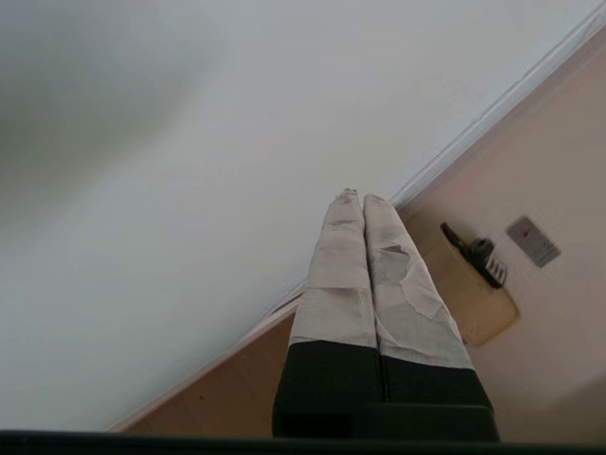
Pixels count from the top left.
hey which is further back, pixel (439, 202) or pixel (250, 371)
pixel (439, 202)

